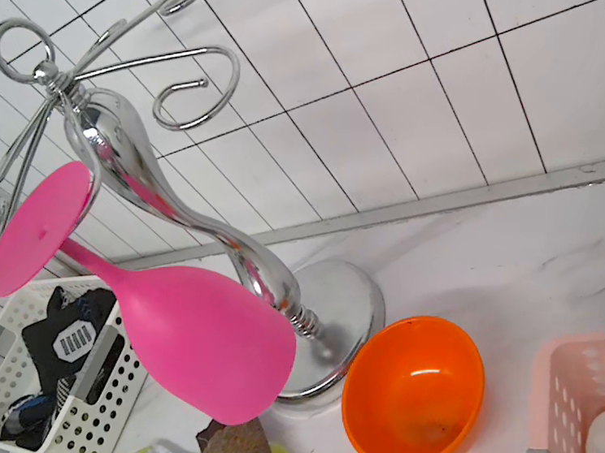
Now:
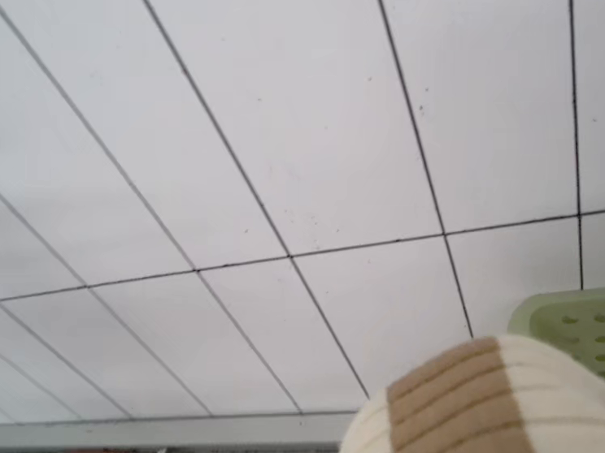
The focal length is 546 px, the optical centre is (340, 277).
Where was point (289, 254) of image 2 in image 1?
[496, 33]
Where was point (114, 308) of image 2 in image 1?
[366, 103]
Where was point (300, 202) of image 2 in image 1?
out of view
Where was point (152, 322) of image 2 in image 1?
[390, 113]
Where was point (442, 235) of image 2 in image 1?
out of view
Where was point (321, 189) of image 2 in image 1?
out of view
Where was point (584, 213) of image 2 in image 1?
out of view
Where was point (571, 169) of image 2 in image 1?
out of view
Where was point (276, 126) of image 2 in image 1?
out of view
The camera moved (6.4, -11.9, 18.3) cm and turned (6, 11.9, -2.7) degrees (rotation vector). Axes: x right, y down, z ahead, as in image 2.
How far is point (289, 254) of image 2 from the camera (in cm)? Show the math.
Same point in image 1: (496, 33)
Lens distortion: small, but non-square pixels can throw off triangulation
Depth by eye ≈ 28.3 cm
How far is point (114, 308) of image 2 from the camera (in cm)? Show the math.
Same point in image 1: (366, 103)
Lens distortion: small, but non-square pixels can throw off triangulation
Depth by eye ≈ 34.5 cm
